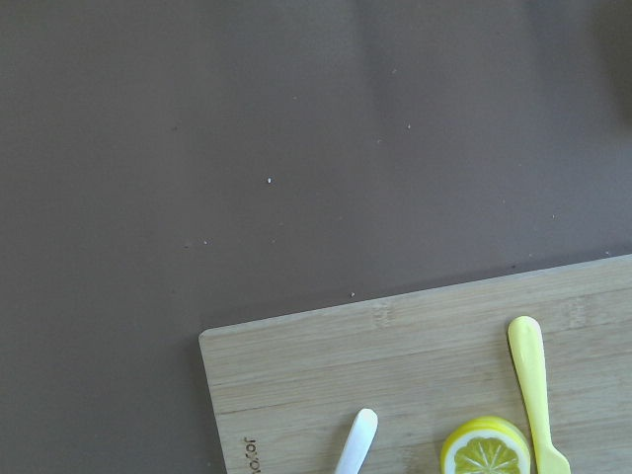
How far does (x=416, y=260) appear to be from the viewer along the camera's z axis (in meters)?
0.346

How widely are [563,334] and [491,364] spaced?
0.054 m

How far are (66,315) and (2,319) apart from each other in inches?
2.39

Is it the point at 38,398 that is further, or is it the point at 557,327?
the point at 38,398

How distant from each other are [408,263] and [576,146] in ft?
0.479

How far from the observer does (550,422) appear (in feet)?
1.061

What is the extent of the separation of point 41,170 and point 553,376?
1.410ft

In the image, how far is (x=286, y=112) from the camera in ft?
1.159

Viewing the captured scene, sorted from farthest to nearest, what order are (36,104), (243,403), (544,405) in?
(36,104) → (243,403) → (544,405)

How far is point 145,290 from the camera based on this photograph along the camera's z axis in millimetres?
374

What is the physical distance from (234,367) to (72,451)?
172 millimetres

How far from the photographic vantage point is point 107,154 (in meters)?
0.373

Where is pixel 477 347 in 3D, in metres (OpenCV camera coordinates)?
(0.115, 0.080, 0.327)

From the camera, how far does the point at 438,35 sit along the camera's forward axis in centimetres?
33.7

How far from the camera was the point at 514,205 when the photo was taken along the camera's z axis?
0.335m

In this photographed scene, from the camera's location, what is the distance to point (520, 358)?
315 millimetres

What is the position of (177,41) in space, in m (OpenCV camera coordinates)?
(-0.111, -0.154, 0.362)

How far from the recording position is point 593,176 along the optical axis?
0.328m

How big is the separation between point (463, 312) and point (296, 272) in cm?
12.8

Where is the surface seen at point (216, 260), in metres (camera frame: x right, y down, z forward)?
(-0.080, 0.020, 0.366)

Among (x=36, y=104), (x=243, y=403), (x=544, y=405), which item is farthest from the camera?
(x=36, y=104)

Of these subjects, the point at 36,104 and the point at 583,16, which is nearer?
the point at 583,16
